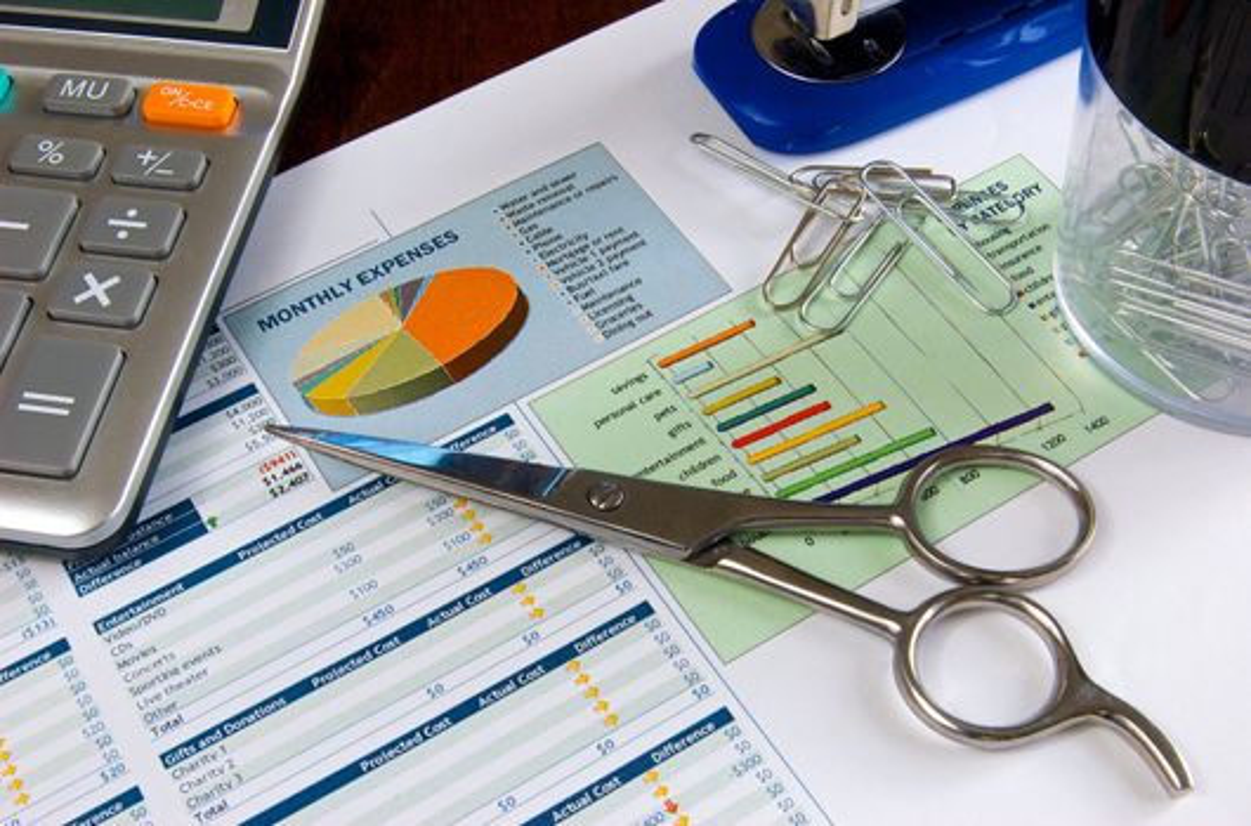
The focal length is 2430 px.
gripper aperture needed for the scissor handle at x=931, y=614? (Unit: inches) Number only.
0.9
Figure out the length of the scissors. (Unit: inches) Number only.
6.1
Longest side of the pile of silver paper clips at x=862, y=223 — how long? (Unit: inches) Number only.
2.4
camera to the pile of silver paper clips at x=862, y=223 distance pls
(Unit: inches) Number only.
17.1
